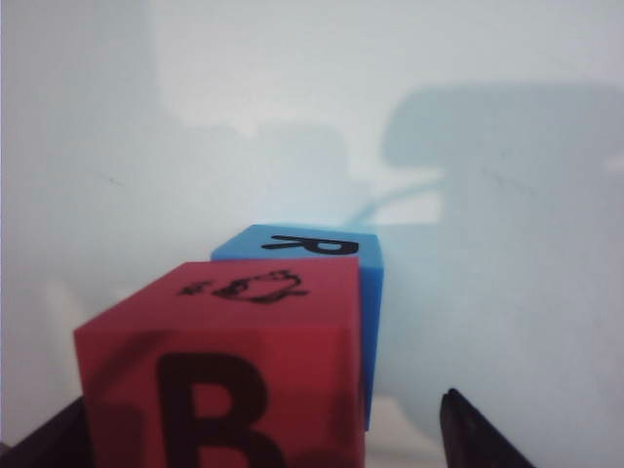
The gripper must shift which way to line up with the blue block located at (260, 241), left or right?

left

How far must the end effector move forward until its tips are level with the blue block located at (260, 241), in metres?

~0.063 metres

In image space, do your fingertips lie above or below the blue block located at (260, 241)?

below

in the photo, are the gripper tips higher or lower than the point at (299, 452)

higher

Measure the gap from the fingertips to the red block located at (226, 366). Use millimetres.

~24 millimetres

